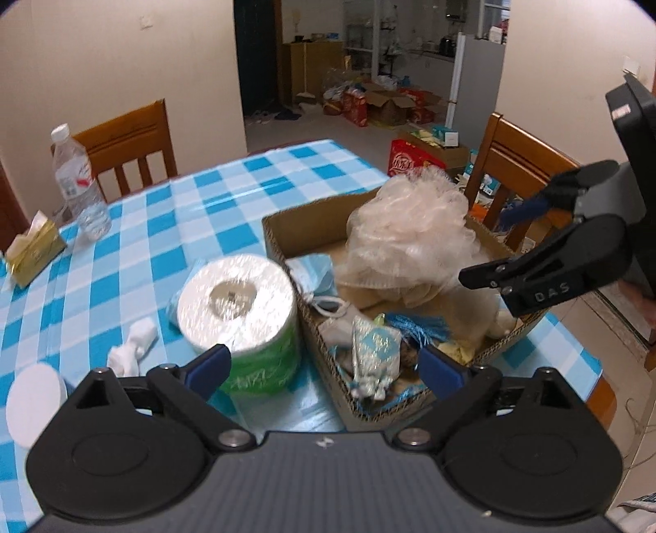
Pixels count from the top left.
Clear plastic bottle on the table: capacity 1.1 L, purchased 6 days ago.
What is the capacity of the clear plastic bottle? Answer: 1.1 L
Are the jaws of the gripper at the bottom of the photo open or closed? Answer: The jaws are open, with a wide gap between the two blue tips.
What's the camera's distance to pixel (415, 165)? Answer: 68.5 inches
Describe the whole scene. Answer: A dining table with a blue and white checked cloth holds an open cardboard box of odds and ends, a wrapped white roll, a plastic bottle and a few other small items. Wooden chairs stand around it, and cardboard boxes and a fridge can be seen in the room behind. Black robotic gripper parts reach into the view from the bottom and the right.
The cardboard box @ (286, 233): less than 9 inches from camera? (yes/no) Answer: no
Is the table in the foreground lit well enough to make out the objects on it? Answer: Yes, the table is evenly lit and the objects on it are easy to make out.
